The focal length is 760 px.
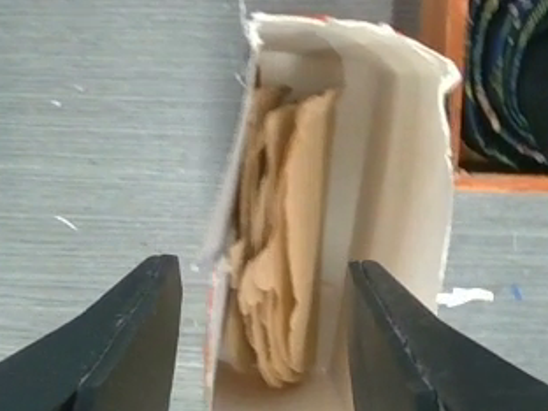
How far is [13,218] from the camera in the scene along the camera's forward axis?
0.325 m

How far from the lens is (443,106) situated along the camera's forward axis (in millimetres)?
192

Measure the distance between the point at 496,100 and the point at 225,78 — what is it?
111 mm

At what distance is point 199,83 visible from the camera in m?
0.316

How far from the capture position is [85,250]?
1.073 ft

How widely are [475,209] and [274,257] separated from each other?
14.0cm

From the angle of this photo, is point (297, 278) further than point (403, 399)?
Yes

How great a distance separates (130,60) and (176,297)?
0.640 ft

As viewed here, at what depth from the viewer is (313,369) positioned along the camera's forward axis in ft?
0.993

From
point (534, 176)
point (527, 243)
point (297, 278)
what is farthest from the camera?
point (527, 243)

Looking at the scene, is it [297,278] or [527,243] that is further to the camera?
[527,243]

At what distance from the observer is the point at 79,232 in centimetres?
32.6

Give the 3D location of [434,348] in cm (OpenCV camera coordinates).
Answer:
(2.0, 1.8, 9.7)

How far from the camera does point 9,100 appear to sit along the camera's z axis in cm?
31.6

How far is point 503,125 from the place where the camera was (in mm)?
269

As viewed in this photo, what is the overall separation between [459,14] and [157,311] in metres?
0.188

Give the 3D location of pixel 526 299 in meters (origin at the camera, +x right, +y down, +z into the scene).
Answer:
(0.110, 0.041, 0.333)

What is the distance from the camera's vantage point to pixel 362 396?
0.121 metres

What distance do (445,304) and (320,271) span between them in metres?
0.059

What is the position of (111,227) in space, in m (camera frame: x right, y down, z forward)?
(-0.069, 0.009, 0.326)

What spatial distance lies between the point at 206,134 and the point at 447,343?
0.758 ft

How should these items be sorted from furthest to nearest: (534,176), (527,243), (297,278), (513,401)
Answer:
(527,243) → (534,176) → (297,278) → (513,401)

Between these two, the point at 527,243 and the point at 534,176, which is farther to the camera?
the point at 527,243
